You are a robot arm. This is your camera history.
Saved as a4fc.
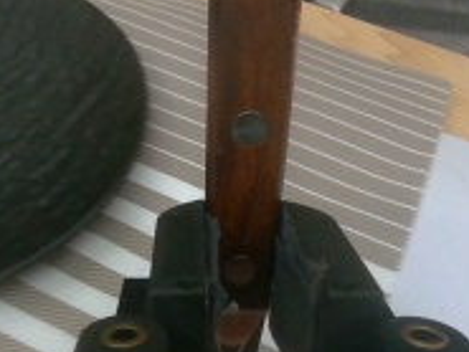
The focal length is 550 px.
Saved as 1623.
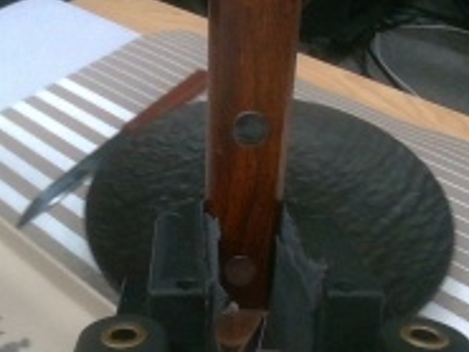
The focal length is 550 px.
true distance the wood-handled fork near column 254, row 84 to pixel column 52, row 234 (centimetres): 27.1
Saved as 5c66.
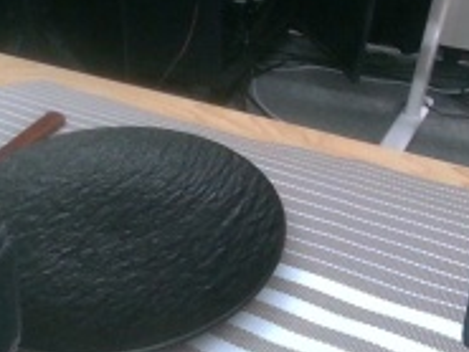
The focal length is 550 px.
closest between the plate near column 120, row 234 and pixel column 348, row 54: plate near column 120, row 234
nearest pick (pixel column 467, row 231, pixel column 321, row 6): pixel column 467, row 231
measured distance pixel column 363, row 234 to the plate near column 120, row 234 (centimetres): 15.2
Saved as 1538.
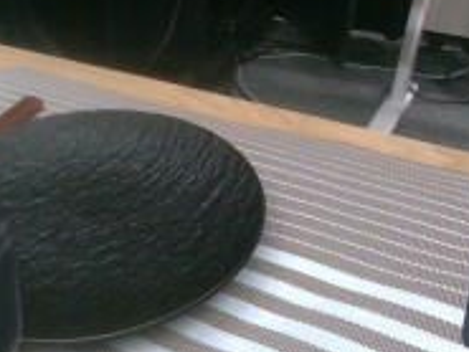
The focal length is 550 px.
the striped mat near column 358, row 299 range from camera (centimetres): 29.3
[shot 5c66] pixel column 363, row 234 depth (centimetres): 35.4
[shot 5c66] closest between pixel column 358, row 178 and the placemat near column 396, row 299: placemat near column 396, row 299
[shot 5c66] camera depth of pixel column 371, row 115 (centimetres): 180.9
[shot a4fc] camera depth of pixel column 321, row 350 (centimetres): 7.2
